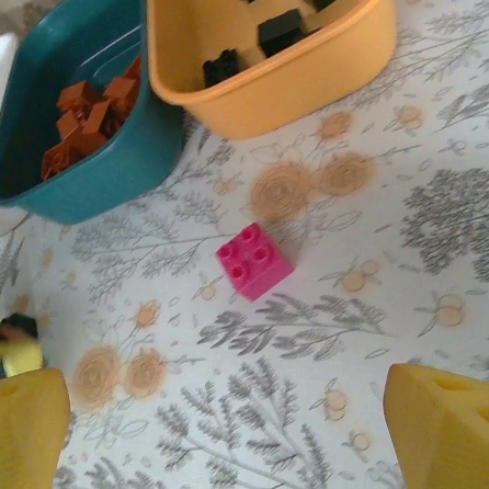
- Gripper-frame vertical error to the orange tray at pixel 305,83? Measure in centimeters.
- 4.0 centimeters up.
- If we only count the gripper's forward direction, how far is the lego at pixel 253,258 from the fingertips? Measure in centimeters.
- 13.6 centimeters.
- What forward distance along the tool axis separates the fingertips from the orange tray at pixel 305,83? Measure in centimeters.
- 19.8 centimeters.
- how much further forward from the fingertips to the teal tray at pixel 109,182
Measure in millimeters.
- 222 millimeters.
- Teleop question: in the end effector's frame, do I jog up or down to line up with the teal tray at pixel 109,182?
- Down.
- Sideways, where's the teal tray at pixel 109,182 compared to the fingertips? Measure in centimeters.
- 8.0 centimeters left.
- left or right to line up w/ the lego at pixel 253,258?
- Right.
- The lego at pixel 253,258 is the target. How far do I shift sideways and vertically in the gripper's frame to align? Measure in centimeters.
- 1.8 centimeters right / 4.4 centimeters down.
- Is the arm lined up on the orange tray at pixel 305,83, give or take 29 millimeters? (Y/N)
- N.
